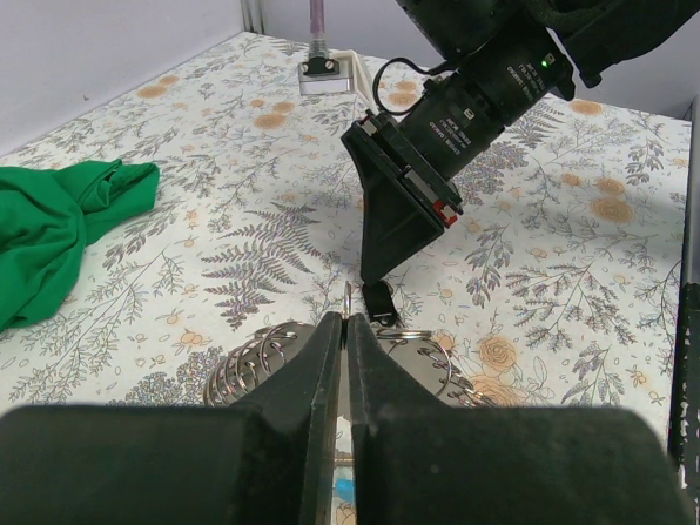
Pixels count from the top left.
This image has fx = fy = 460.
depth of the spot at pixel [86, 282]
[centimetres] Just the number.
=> 38.7
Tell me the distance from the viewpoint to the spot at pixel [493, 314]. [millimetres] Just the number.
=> 354
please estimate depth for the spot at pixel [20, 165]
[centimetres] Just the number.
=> 51.8
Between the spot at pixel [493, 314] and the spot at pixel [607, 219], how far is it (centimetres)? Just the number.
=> 17.5
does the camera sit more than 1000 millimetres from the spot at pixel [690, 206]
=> no
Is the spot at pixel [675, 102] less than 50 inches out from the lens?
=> yes
